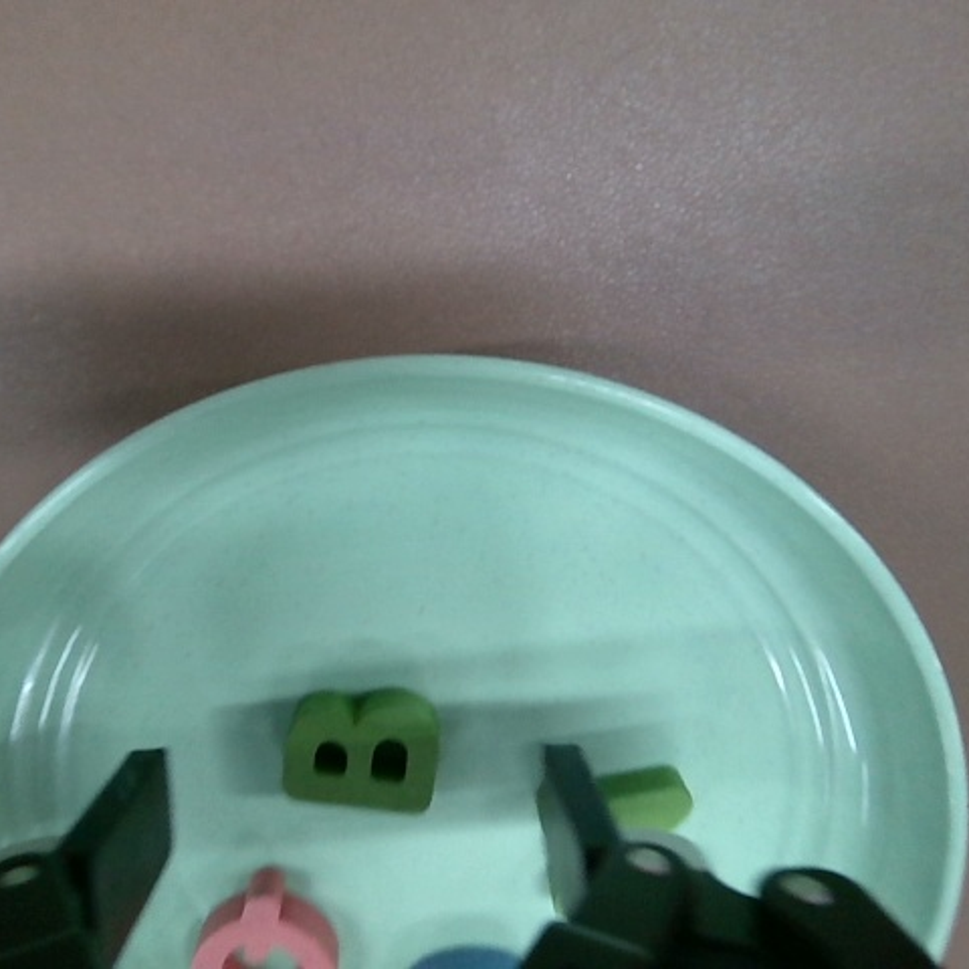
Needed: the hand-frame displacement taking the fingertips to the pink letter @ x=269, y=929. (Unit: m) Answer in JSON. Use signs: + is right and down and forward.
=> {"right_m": -0.019, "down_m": 0.038, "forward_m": 0.003}
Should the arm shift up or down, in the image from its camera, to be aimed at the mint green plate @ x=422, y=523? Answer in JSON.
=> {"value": "up"}
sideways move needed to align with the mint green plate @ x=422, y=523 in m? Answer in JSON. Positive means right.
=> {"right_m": 0.014}
